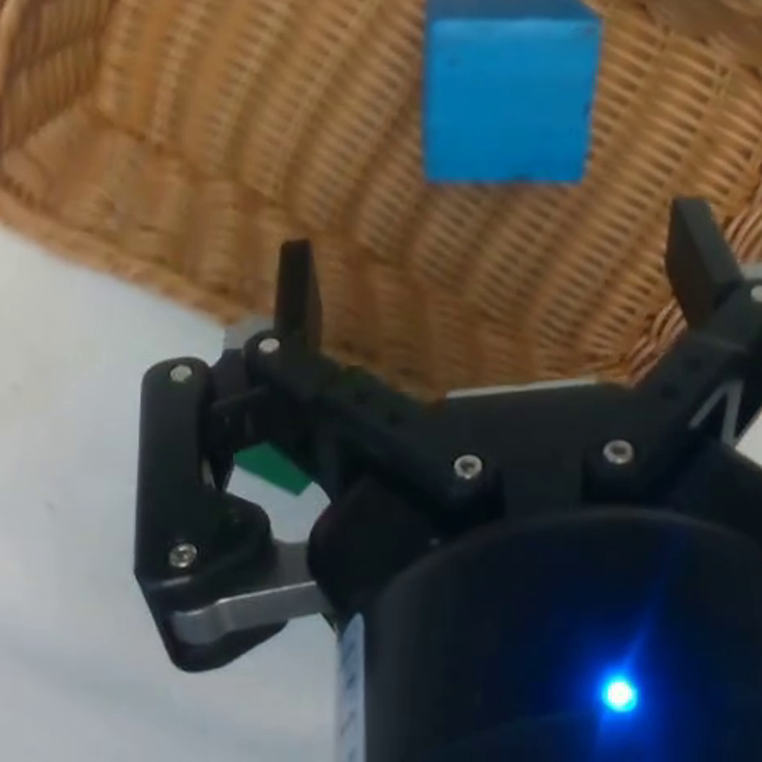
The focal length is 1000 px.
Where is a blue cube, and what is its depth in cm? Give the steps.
Position in the image: (511, 55)
Opposite edges: (425, 85), (594, 89)
Size in the image = sqrt((594 - 425)**2 + (89 - 85)**2) = 169 px
Actual size ~ 5.1 cm
Distance = focal length * actual size / size in the image = 1000 * 5.1 / 169 = 30.2 cm
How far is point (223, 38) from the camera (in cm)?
35.2
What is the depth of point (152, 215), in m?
0.35
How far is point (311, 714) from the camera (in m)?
0.58
